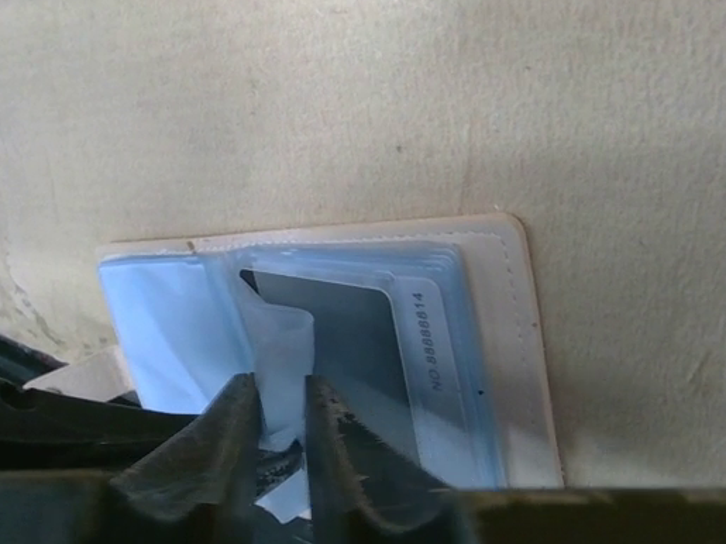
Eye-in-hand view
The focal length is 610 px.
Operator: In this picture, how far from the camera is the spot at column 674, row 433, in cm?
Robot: 12.7
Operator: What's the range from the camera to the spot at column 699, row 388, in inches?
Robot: 4.7
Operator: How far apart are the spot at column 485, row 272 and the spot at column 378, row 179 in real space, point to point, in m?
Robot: 0.032
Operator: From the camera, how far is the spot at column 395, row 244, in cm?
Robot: 14.1
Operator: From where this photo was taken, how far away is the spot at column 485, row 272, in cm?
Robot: 13.3
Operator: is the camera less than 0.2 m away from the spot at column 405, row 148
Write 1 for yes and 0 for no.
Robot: 1
